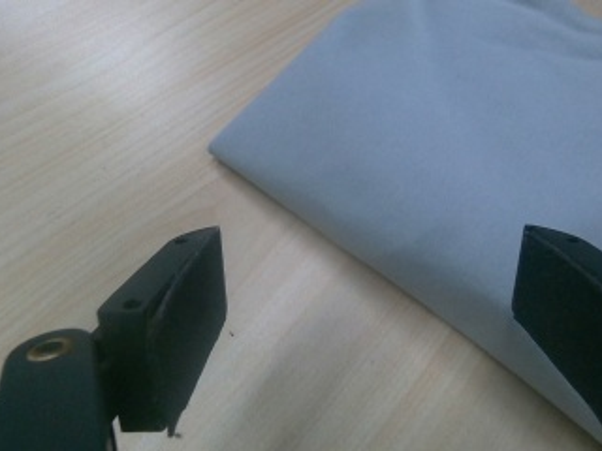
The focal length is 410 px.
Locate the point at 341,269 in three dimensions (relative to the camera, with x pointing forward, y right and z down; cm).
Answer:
(16.6, 1.7, 1.8)

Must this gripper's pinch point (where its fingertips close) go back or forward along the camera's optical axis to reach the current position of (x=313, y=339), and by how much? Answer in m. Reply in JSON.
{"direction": "forward", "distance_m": 0.040}

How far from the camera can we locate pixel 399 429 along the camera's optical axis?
5.36 inches

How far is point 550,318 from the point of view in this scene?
0.082 m

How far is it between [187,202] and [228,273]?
4.0cm

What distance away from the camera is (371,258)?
162 mm

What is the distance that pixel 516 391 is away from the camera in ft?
0.463

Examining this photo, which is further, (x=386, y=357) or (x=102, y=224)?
(x=102, y=224)

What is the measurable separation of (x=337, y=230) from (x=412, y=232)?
30 millimetres

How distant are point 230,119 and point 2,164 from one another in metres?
0.104

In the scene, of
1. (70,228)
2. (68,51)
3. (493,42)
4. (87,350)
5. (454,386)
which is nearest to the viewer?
(87,350)

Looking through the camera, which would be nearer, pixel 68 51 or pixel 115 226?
pixel 115 226

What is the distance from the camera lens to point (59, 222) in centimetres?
17.9

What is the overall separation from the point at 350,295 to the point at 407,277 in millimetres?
23

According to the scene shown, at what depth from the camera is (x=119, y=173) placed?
0.627ft

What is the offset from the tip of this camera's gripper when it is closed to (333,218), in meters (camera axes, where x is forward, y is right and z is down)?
(0.053, -0.004, -0.010)

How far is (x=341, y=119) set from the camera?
179 millimetres

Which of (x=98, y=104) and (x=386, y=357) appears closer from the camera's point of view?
(x=386, y=357)

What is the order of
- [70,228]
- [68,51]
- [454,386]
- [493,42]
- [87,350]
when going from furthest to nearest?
[68,51], [493,42], [70,228], [454,386], [87,350]

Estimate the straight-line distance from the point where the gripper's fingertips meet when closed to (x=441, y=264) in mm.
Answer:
50

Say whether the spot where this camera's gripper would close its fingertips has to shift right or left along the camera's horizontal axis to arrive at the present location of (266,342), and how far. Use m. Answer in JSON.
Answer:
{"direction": "left", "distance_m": 0.030}

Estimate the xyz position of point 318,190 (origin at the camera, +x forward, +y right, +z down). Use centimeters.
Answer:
(16.8, 0.8, -1.4)

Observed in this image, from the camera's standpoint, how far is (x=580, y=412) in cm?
11.6

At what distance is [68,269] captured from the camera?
0.551 feet

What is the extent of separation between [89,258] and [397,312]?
12.5 centimetres

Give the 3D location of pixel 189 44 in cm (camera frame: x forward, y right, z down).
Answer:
(23.7, -6.3, -10.4)

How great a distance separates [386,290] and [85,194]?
0.137 m
